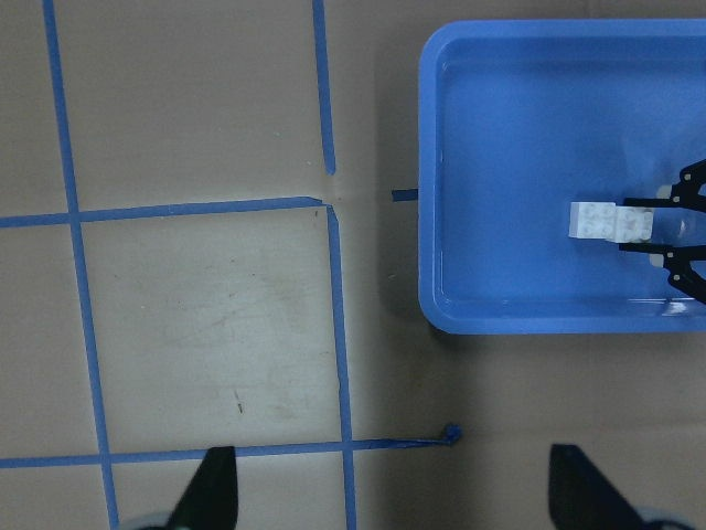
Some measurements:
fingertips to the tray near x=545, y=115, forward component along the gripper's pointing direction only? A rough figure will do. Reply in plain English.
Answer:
The tray is 0.32 m ahead.
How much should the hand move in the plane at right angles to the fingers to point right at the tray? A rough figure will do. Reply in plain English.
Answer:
Move 0.16 m to the right and 0.16 m up to align with the tray.
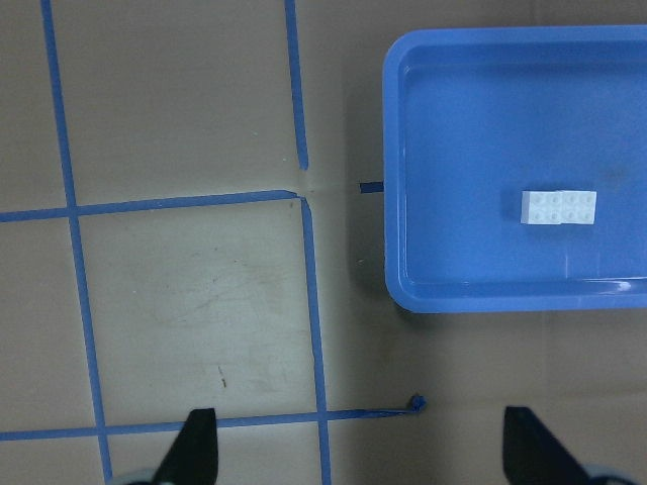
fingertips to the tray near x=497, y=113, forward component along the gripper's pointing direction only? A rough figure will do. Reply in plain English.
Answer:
The tray is 0.32 m ahead.
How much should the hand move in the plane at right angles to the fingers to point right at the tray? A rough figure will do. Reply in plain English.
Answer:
Move 0.15 m to the right and 0.15 m up to align with the tray.
